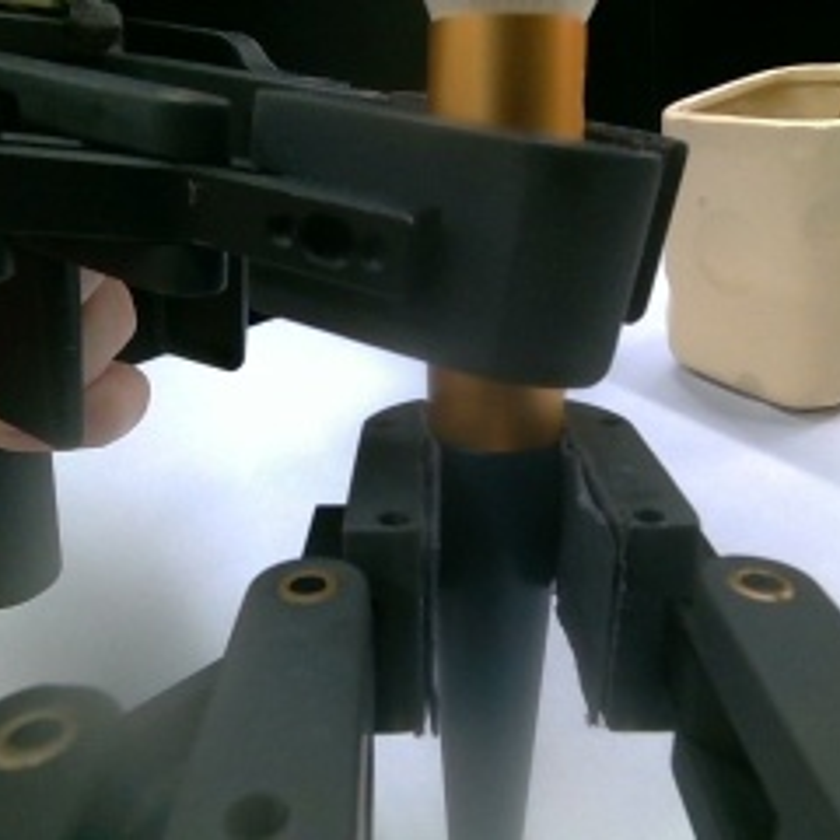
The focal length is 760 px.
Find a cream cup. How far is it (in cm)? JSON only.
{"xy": [813, 225], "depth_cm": 24.2}
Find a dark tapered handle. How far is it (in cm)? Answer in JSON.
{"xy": [491, 631], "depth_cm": 8.4}
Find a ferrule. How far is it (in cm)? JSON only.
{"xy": [502, 68], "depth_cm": 6.7}
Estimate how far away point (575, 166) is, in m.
0.063
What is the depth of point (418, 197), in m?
0.067
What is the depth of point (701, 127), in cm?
25.6
